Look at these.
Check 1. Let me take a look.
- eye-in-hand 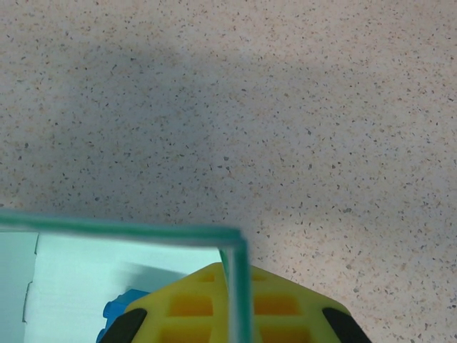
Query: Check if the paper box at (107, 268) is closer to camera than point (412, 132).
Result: Yes.
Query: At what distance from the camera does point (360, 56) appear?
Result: About 27.7 cm.
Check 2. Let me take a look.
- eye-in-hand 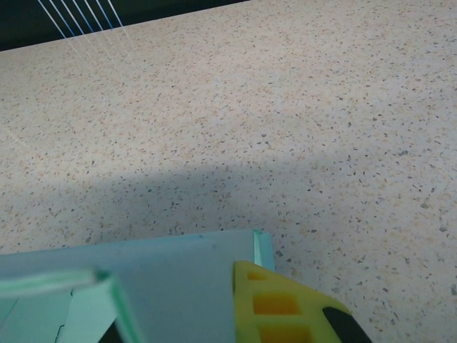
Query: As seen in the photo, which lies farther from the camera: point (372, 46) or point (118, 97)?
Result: Point (118, 97).
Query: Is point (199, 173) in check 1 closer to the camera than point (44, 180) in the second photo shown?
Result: Yes.
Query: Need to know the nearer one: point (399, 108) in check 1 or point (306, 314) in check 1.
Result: Point (306, 314) in check 1.
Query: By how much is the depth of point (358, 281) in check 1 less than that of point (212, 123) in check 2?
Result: 5.7 cm.
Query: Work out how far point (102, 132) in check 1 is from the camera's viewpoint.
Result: About 24.2 cm.
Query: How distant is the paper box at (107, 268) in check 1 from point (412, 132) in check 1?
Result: About 28.1 cm.
